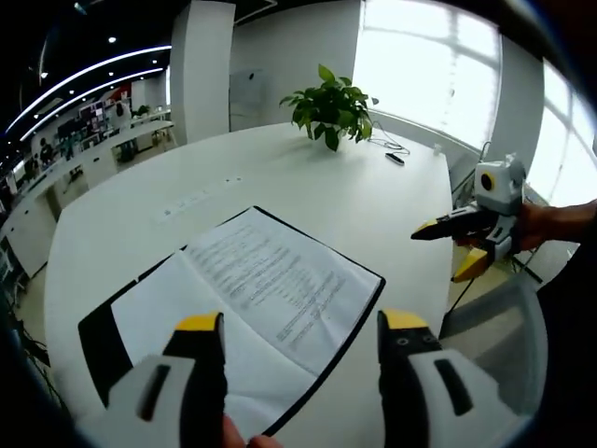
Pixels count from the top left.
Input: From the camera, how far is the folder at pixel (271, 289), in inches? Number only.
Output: 10.6
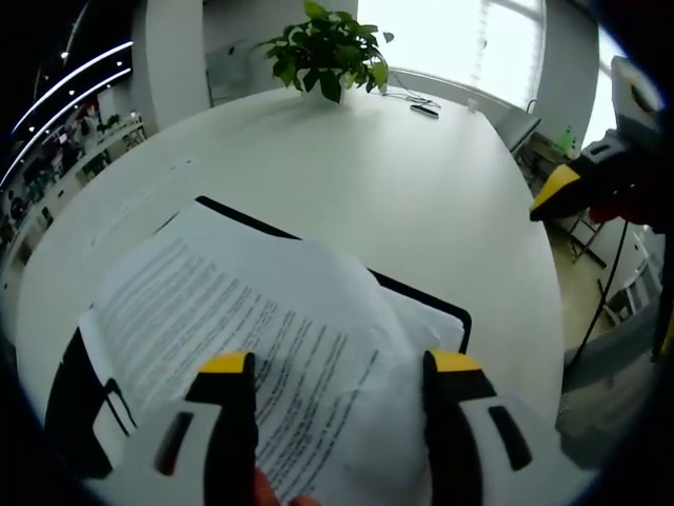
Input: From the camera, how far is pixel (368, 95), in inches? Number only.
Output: 30.7
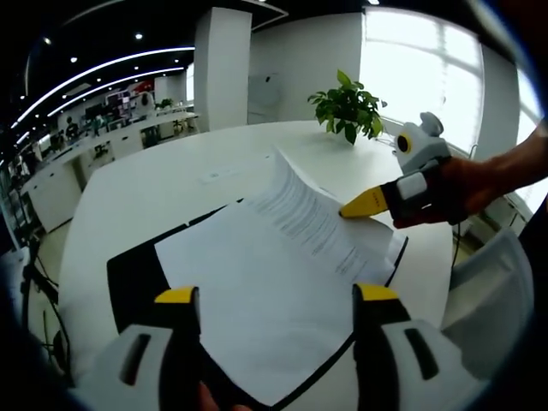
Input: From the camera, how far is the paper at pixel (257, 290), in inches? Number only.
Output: 8.2
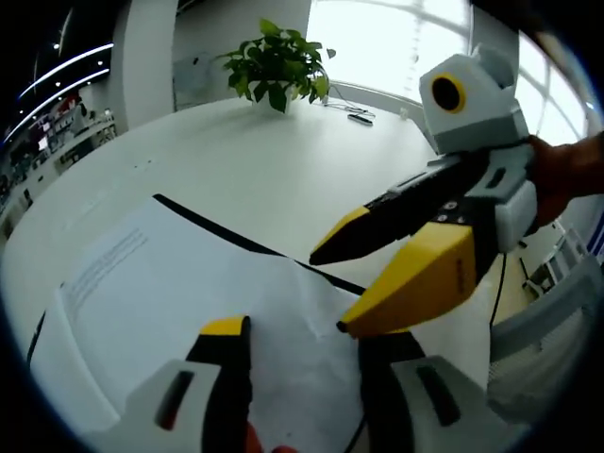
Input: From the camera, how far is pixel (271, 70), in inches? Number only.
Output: 18.4
